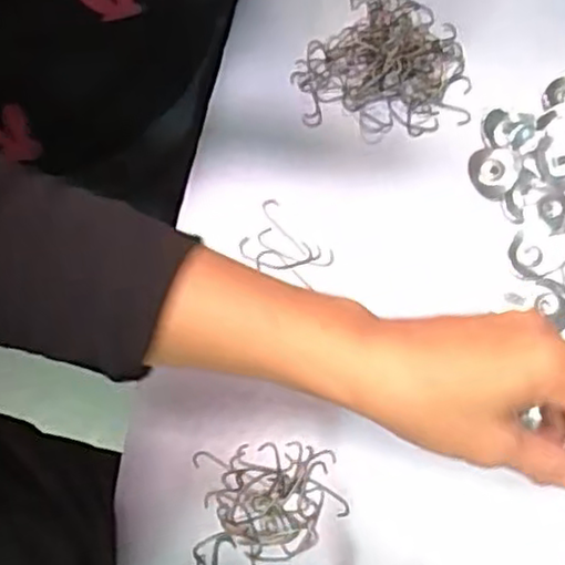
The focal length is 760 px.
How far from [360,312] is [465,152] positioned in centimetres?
24.3

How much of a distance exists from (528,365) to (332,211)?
0.241 metres

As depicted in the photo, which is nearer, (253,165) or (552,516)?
(552,516)

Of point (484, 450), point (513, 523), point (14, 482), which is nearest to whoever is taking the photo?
point (484, 450)

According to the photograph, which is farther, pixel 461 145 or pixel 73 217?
pixel 461 145

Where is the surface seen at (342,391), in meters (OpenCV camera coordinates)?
(0.024, 0.044, 0.301)

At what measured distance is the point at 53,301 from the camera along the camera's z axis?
1.032 feet

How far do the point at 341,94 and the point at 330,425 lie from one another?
0.756ft

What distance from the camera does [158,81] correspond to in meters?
0.547

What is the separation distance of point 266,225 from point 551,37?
0.832 ft

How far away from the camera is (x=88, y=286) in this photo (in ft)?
1.025

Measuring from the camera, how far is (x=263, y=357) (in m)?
0.304

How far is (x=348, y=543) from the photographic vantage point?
1.426 feet

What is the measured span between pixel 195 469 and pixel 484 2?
394 millimetres

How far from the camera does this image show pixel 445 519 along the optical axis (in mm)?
435

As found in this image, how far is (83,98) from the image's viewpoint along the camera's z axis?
1.779ft

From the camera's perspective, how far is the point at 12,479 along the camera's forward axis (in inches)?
14.85

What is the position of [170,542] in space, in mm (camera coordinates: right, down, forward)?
(-64, 149, 434)

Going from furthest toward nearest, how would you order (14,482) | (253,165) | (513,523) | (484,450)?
1. (253,165)
2. (513,523)
3. (14,482)
4. (484,450)

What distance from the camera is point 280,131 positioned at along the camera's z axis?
52.5 centimetres

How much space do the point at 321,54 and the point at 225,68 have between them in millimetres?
69

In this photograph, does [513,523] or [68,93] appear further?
[68,93]

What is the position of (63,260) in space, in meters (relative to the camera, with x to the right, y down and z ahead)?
(-0.085, -0.008, 0.302)
